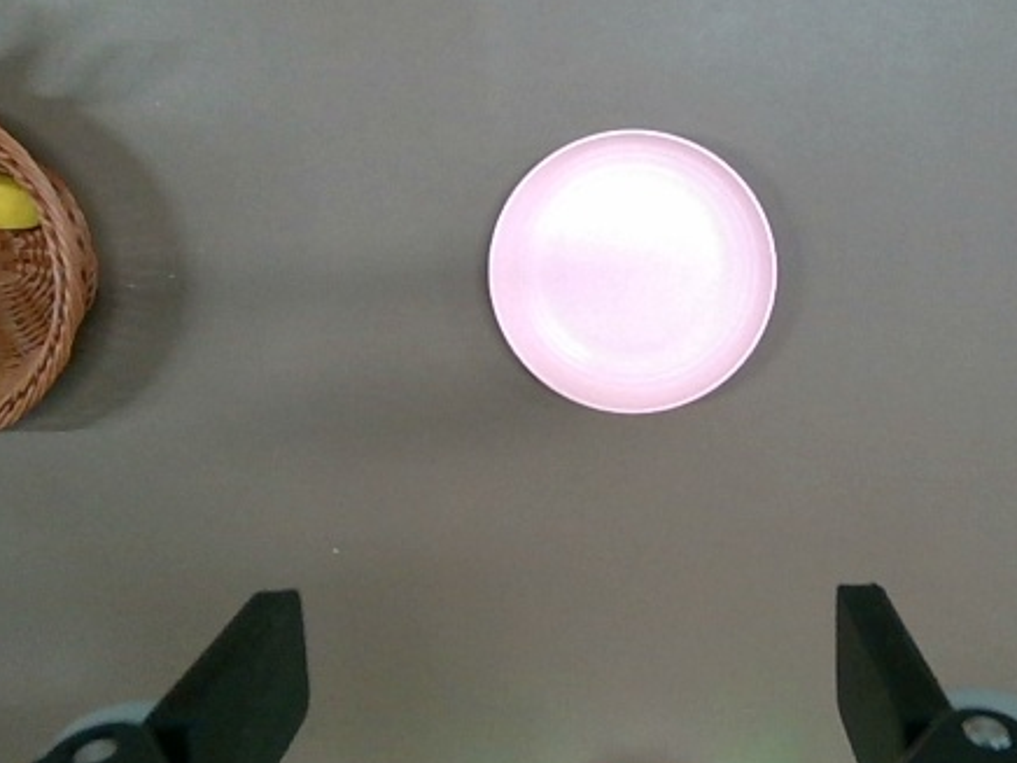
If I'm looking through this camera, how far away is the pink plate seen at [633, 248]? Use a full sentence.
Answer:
Measured from the camera, the pink plate seen at [633, 248] is 628 millimetres away.
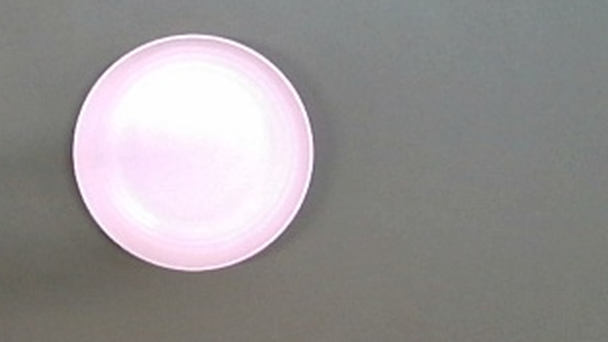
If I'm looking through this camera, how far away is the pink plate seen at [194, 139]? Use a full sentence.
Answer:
Measured from the camera, the pink plate seen at [194, 139] is 633 millimetres away.
